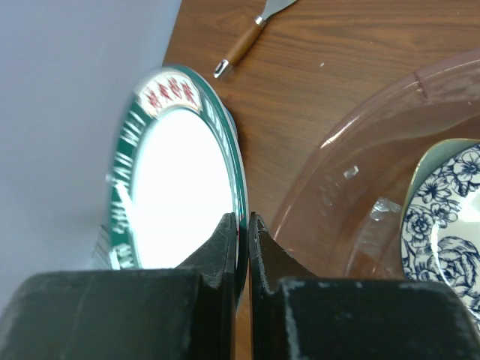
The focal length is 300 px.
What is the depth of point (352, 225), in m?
0.382
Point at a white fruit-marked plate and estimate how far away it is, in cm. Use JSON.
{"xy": [177, 175], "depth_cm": 22.6}
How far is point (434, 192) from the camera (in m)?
0.291
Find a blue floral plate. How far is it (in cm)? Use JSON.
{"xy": [440, 225], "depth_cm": 29.2}
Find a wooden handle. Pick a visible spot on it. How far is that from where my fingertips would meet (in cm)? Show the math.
Where the fingertips would meet: pixel (243, 220), depth ≈ 14.9 cm
Wooden handle: pixel (247, 39), depth ≈ 49.0 cm
Forward = object depth − fingertip depth = 49.0 − 14.9 = 34.1 cm
Right of the fingertips ≈ 0.5 cm
Down from the fingertips ≈ -26.0 cm
Straight-line distance = √(forward² + right² + down²) = √(34.1² + 0.5² + (-26.0)²) = 42.9 cm
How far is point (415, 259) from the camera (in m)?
0.295
